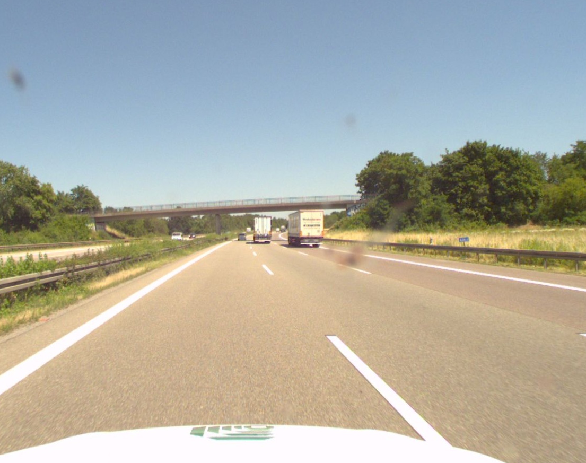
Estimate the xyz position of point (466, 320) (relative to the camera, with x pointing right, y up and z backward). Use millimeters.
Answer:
(2873, -1494, -9256)

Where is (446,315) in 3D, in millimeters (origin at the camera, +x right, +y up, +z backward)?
(2657, -1486, -9700)

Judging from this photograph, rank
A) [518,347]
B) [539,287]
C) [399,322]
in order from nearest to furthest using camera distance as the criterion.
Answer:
[518,347] → [399,322] → [539,287]

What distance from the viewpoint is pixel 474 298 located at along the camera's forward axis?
12315mm

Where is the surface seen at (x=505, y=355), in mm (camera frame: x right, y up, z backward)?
(2522, -1481, -6691)

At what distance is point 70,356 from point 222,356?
1951 millimetres

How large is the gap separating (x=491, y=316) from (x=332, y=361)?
4618 mm

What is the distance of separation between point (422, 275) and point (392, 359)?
41.0ft

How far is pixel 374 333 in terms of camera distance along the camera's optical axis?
26.1 ft

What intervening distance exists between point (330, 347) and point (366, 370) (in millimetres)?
1102

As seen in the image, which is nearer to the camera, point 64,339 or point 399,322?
point 64,339

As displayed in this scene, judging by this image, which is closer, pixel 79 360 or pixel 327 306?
pixel 79 360

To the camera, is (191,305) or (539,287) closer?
(191,305)

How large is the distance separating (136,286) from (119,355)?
8638 mm

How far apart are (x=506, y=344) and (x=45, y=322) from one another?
7.26m

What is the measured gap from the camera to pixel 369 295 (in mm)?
12735

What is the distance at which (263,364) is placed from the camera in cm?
601

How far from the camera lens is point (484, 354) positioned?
6773mm

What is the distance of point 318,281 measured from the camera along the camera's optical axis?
1621 centimetres

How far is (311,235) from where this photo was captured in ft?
179

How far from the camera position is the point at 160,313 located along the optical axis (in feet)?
31.5

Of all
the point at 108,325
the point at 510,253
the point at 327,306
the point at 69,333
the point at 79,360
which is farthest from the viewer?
the point at 510,253

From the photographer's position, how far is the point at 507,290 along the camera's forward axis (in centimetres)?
1393
